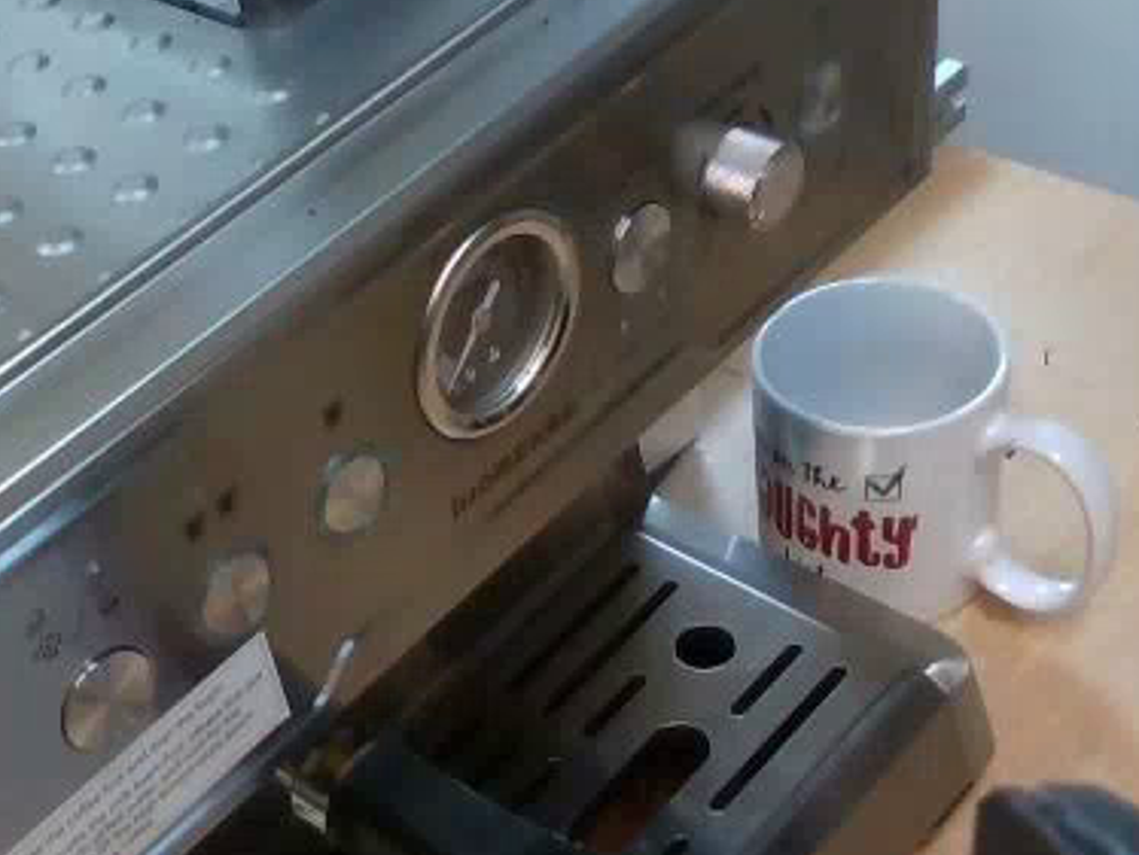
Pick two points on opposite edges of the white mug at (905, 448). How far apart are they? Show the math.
True size ≈ 10.1 cm
Edges: (755, 453), (1084, 443)
Size in pixels = sqrt((1084 - 755)^2 + (453 - 443)^2) = 329 px
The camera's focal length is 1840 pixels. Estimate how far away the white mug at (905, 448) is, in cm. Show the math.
Distance = focal length * true size / size in pixels = 1840 * 10.1 / 329 = 56.5 cm
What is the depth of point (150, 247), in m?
0.314
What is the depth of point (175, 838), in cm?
33.7
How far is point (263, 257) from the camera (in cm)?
31.0
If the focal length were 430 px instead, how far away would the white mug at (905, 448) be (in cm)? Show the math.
Distance = focal length * true size / size in pixels = 430 * 10.1 / 329 = 13.2 cm
